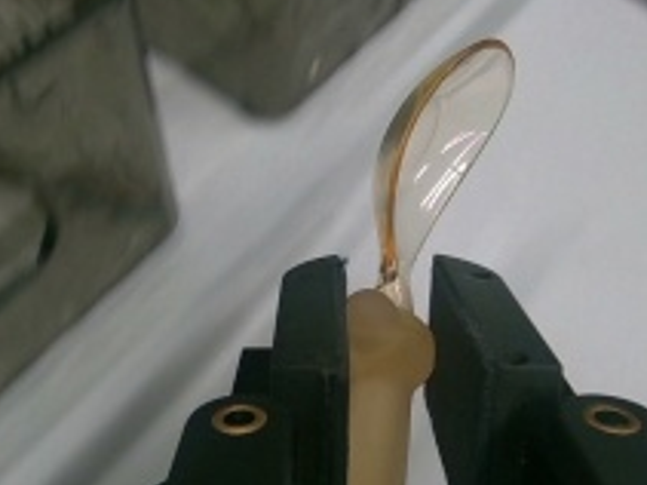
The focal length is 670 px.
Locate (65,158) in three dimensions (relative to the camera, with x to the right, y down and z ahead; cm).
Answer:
(-4.8, -1.6, 12.4)

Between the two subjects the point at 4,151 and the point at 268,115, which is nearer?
the point at 4,151

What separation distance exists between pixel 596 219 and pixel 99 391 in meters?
0.139

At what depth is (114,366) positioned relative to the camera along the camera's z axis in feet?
0.518

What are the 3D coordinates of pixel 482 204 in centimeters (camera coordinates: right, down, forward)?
(4.5, -1.1, 18.7)

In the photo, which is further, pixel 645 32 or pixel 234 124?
pixel 645 32

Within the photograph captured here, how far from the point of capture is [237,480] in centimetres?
6.1

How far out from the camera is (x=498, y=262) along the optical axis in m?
0.178

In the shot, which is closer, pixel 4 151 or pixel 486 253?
pixel 4 151

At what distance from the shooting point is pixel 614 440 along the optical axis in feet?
0.214

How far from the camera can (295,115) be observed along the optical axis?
200mm

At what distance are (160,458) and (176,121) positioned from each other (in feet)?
0.320

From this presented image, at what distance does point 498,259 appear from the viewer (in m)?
0.178

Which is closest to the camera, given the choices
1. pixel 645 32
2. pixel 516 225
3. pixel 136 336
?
pixel 136 336

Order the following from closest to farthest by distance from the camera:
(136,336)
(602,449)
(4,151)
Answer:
(602,449) → (4,151) → (136,336)

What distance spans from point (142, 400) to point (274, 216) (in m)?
0.059

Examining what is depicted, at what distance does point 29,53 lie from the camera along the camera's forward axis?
0.104 metres

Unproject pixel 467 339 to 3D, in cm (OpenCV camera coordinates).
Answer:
(1.8, 1.2, 8.3)

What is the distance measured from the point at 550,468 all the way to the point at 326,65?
0.500 ft

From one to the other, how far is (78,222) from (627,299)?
13.7 centimetres

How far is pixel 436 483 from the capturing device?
14.7cm

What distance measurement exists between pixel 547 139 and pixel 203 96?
0.104 metres

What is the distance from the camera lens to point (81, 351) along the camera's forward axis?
6.27 inches
